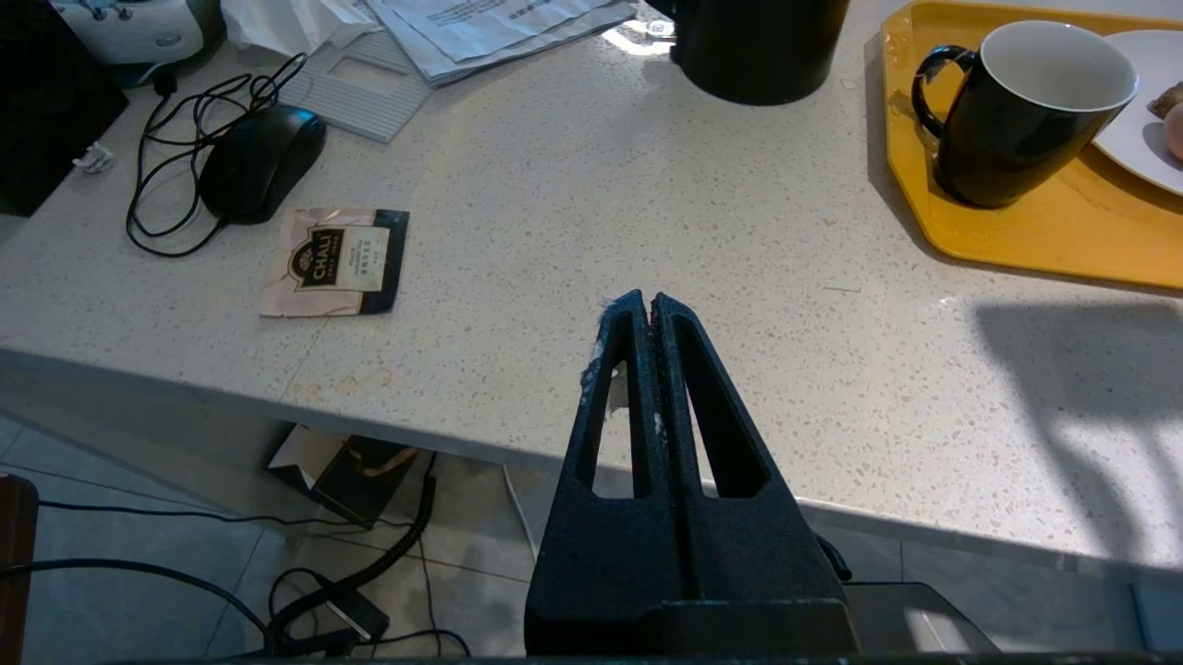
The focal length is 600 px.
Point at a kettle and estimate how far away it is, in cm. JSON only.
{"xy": [753, 47], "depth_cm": 46.5}
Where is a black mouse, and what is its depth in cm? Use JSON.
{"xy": [264, 153], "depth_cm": 45.2}
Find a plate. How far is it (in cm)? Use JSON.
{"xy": [1131, 141], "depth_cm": 44.9}
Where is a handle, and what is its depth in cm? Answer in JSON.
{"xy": [946, 54], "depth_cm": 40.4}
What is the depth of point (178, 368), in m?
0.400
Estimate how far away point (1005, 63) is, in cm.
39.5
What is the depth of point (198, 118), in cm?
48.3
